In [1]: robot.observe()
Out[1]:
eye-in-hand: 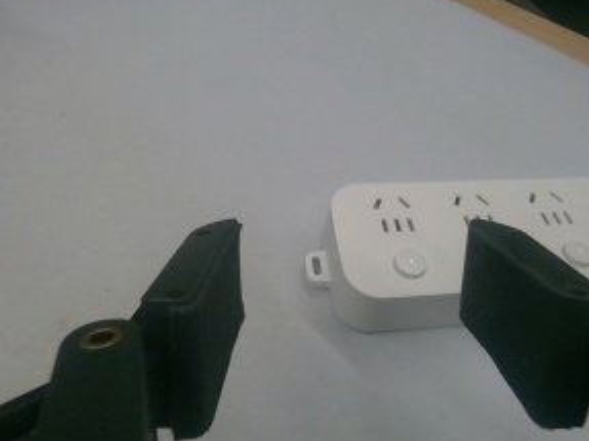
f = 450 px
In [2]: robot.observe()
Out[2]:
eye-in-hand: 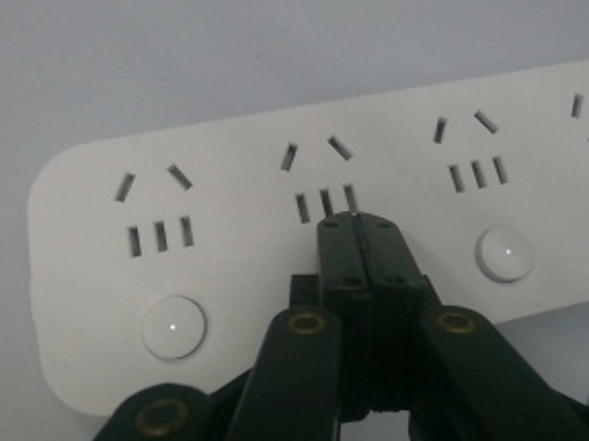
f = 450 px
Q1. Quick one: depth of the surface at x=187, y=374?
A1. Maybe 10.1cm.

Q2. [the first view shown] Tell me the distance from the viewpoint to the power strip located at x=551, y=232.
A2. Somewhere near 21.3cm.

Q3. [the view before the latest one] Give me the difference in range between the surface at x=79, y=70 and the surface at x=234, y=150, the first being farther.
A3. 4.6cm, approximately.

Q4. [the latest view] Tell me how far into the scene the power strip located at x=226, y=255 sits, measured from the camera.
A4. 10.8cm or so.

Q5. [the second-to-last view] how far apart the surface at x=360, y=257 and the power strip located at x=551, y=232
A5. About 9.8cm apart.

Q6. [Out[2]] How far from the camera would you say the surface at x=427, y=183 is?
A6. I'd estimate 11.6cm.

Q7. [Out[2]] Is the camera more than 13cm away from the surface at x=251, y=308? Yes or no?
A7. No.

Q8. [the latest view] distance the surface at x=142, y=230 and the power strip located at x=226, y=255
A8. That's roughly 2.1cm.

